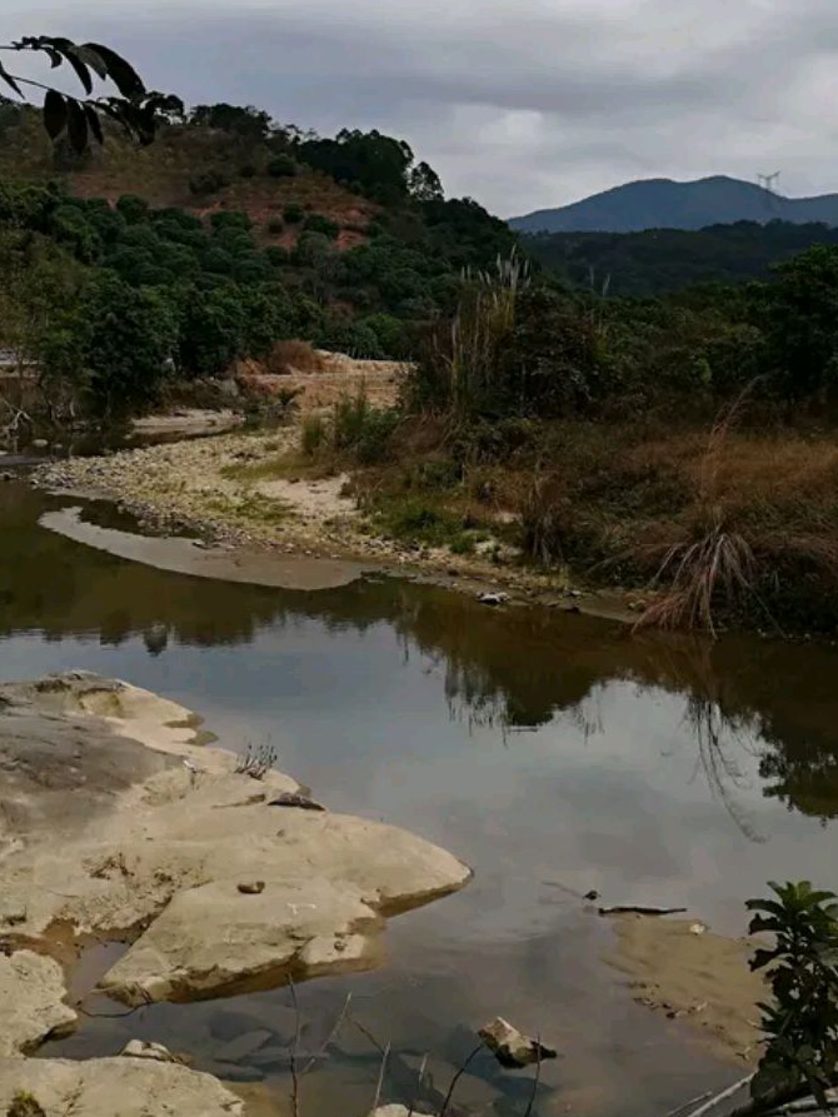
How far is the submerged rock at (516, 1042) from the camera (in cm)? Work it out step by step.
Edges: (489, 1021), (553, 1059)
Actual size ≈ 30.0 cm
Size in pixels = √((553 − 489)² + (1059 − 1021)²) = 74 px
Focal length ≈ 1240 px
Distance = focal length × actual size / size in pixels = 1240 × 30.0 / 74 = 502.7 cm
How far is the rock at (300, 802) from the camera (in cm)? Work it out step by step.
Edges: (269, 801), (325, 808)
Actual size ≈ 33.8 cm
Size in pixels = √((325 − 269)² + (808 − 801)²) = 56 px
Distance = focal length × actual size / size in pixels = 1240 × 33.8 / 56 = 748.4 cm
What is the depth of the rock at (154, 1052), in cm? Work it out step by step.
Edges: (121, 1050), (186, 1061)
Actual size ≈ 25.3 cm
Size in pixels = √((186 − 121)² + (1061 − 1050)²) = 66 px
Distance = focal length × actual size / size in pixels = 1240 × 25.3 / 66 = 475.3 cm
